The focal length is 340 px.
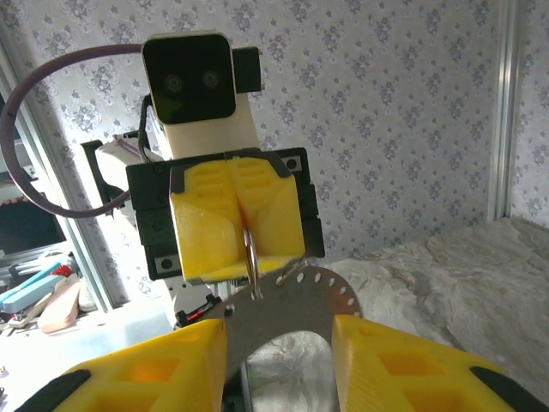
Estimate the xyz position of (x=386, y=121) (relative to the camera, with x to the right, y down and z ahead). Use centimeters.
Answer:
(25.6, -19.6, 77.1)

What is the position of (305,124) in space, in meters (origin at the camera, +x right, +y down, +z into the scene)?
(0.066, -0.182, 0.740)

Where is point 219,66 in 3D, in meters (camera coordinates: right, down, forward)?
(-0.028, -0.069, 0.165)

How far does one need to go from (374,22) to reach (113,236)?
0.727m

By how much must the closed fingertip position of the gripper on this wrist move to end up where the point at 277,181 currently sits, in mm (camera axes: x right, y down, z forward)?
(0, -45, 40)

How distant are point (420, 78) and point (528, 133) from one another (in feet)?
0.951

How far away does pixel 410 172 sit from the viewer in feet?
2.705

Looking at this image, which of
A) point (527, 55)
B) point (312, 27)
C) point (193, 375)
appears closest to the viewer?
point (193, 375)

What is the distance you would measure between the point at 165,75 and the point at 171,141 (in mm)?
34

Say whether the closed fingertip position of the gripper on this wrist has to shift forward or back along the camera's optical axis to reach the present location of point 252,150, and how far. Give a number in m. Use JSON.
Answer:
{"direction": "forward", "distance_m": 0.081}

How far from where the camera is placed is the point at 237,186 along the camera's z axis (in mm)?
131

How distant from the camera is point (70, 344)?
0.679m

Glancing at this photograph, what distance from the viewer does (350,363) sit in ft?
0.242

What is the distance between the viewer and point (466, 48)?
0.750 metres

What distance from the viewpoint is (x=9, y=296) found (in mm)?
802

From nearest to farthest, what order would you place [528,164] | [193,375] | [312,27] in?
[193,375] < [312,27] < [528,164]

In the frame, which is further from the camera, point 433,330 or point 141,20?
point 141,20

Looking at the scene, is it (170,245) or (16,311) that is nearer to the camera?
(170,245)

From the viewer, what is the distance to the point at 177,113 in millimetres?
170

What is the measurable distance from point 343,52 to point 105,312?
782 millimetres

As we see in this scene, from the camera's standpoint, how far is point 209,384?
75mm

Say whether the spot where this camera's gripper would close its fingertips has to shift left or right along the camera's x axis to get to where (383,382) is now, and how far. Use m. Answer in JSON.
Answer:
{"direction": "right", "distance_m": 0.018}

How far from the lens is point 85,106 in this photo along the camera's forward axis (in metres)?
0.647

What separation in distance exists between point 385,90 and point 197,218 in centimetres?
73.6

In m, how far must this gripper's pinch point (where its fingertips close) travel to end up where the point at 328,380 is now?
0.468

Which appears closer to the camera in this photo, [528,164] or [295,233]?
[295,233]

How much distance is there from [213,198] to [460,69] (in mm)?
840
